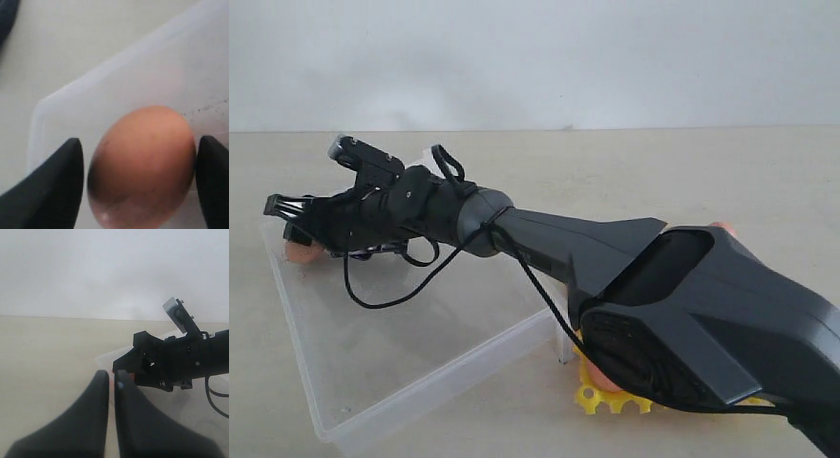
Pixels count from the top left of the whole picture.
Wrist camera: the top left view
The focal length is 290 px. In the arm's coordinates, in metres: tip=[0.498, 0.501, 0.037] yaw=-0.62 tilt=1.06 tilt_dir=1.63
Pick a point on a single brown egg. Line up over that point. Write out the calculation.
Single brown egg: at (142, 166)
Where the gripper would land: (138, 157)
Offset right in the image ≈ 0.015 m
Offset up in the image ≈ -0.006 m
Image right, in the arm's axes = (cos(yaw), sin(yaw)) = (cos(-0.62), sin(-0.62)) = (0.814, -0.581)
Image up, in the arm's axes = (-sin(yaw), cos(yaw)) = (0.581, 0.814)
Move = offset right · image right + offset up · image up = 0.015 · (0.814, -0.581) + (-0.006) · (0.581, 0.814) = (0.009, -0.014) m
Goal = tip + move = (0.498, 0.501) + (0.009, -0.014) = (0.507, 0.487) m
Length of the move = √(0.009² + (-0.014)²) = 0.017 m
Lined up before the move (within 0.02 m)? 0.017 < 0.02, so yes
